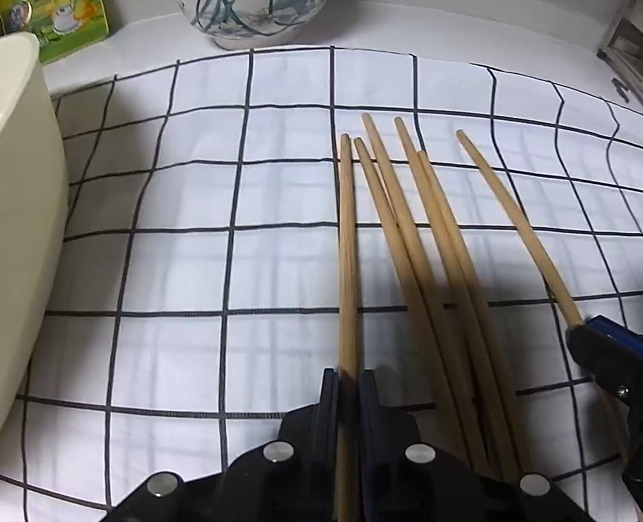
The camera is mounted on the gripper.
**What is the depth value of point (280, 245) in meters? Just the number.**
0.154

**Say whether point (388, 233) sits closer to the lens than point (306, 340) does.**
No.

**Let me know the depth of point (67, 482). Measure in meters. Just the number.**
0.101

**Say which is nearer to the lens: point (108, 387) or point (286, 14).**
point (108, 387)

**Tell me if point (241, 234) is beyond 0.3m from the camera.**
No.

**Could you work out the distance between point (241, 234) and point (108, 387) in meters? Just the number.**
0.085

